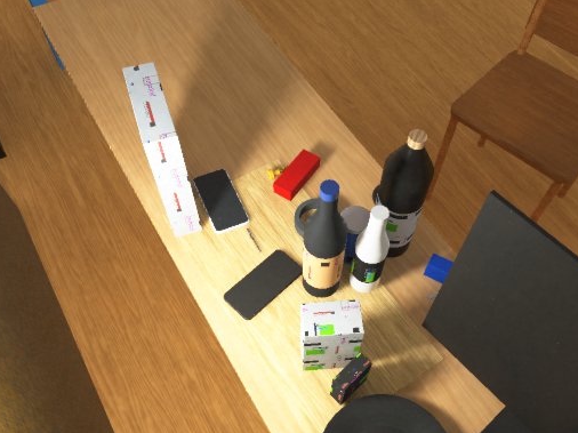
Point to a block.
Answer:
[296, 175]

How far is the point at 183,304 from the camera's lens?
5.994 feet

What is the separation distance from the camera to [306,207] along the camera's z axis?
1.16 meters

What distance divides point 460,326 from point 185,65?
39.30 inches

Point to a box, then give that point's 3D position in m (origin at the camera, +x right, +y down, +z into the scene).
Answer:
(330, 334), at (0.066, 0.186, 0.831)

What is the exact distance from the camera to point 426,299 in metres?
1.05

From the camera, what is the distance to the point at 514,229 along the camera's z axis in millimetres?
600

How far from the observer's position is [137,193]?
47.37 inches

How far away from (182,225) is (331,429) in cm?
50.1

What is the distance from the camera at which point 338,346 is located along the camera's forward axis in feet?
2.87

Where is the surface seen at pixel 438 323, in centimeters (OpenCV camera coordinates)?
(24.6, 17.7, 85.8)

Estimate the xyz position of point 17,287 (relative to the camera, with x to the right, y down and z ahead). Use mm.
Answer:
(-674, 179, 1360)

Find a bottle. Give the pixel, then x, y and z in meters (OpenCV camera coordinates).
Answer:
(404, 190), at (0.201, -0.044, 0.921)

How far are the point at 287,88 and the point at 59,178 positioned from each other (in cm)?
117.2

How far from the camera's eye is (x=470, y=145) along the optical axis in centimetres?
224.1

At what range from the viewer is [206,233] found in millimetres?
1138

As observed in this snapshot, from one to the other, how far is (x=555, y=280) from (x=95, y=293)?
1604mm
